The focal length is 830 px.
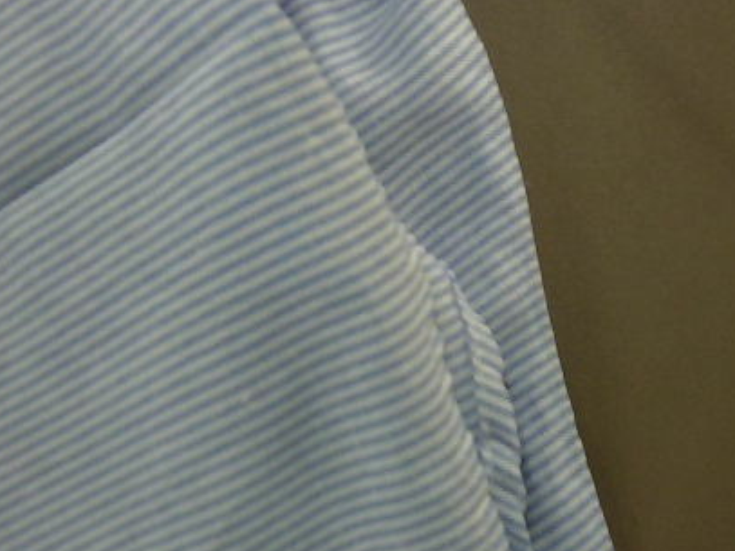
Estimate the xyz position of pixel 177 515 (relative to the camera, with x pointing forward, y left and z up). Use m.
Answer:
(0.144, 0.032, -0.040)

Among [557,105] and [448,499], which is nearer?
[448,499]

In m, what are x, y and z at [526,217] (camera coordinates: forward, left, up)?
(0.153, -0.029, 0.011)

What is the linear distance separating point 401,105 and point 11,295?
0.074 meters

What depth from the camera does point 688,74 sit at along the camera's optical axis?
15.4cm

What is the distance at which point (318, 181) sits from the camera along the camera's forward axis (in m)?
0.134

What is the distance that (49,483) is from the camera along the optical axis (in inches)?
5.82

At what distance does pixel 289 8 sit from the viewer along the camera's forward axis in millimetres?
149

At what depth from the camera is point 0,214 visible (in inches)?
5.74

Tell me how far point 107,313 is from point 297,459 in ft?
0.130

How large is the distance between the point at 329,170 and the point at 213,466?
0.173ft

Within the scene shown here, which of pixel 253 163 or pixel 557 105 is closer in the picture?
pixel 253 163

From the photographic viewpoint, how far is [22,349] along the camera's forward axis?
0.146 meters

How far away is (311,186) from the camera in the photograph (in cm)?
13.4

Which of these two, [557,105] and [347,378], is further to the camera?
[557,105]

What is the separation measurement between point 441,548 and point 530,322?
43 millimetres

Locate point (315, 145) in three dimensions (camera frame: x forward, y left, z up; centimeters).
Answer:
(13.4, 0.8, 2.1)

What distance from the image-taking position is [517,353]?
0.152m

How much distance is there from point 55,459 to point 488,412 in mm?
75

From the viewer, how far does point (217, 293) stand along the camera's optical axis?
0.138 metres
